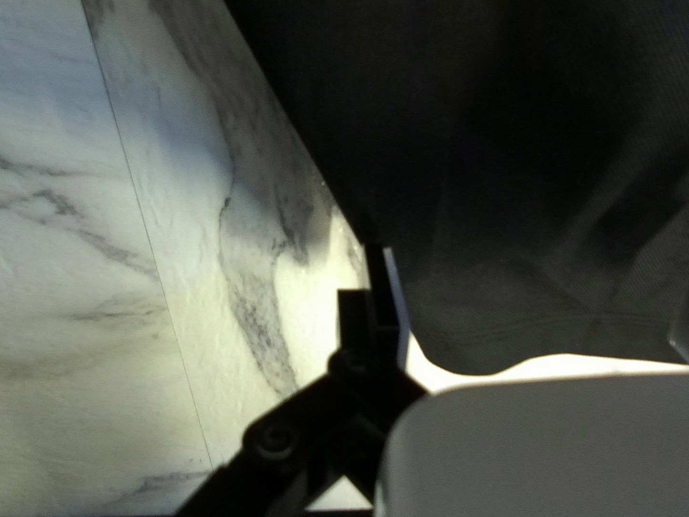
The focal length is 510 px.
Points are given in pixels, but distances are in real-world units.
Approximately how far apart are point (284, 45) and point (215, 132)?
3.0 centimetres

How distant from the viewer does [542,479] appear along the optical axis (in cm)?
6.9

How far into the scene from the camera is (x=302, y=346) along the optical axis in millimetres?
192

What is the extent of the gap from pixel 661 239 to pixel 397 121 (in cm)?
9.3

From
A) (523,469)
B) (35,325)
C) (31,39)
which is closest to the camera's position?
(523,469)

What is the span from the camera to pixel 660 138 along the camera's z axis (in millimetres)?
147

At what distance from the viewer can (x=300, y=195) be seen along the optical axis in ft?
0.508

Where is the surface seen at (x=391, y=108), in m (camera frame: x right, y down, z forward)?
(0.012, -0.039, 0.138)

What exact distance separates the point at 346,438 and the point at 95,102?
10.5cm

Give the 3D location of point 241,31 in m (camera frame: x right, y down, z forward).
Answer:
(-0.025, -0.054, 0.126)

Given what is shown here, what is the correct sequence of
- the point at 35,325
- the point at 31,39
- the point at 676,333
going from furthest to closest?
the point at 35,325 → the point at 676,333 → the point at 31,39

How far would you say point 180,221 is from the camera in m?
0.158

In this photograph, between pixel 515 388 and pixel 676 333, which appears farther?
pixel 676 333

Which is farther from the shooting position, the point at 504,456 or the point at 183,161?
the point at 183,161

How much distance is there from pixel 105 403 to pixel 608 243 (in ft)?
0.632

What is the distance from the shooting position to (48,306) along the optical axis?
17.4cm

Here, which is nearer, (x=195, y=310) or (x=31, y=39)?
(x=31, y=39)

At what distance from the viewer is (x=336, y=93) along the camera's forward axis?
0.442ft

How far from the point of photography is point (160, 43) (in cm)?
12.8

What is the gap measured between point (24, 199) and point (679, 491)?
166 millimetres

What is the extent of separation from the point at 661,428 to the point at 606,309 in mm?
116

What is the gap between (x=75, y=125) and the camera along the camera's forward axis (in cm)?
13.8

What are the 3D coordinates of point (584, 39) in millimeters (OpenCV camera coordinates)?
(58, -53, 132)
